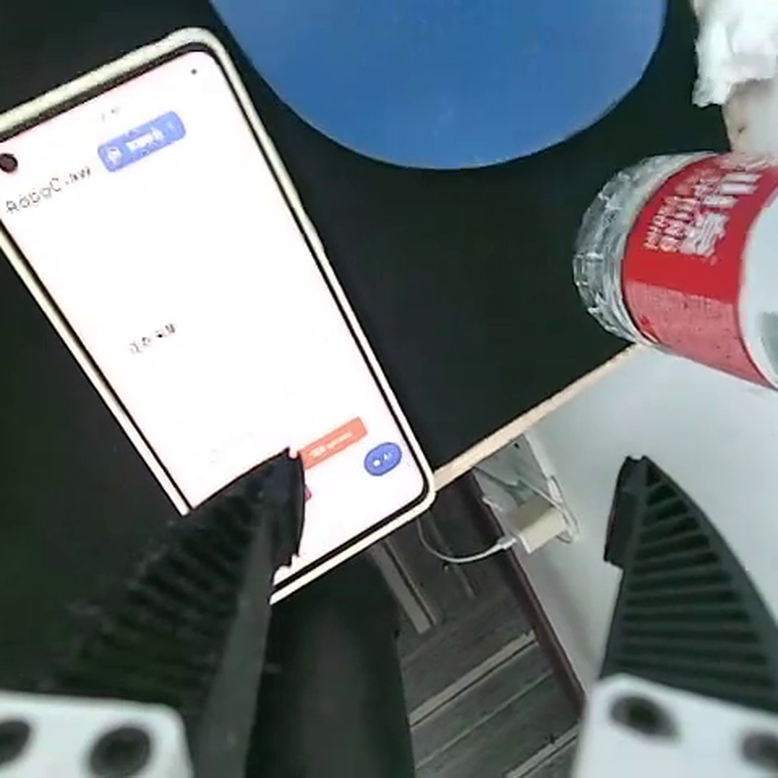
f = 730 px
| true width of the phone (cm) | 7.9 |
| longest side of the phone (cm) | 16.5 |
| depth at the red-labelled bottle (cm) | 17.9 |
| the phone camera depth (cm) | 21.1 |
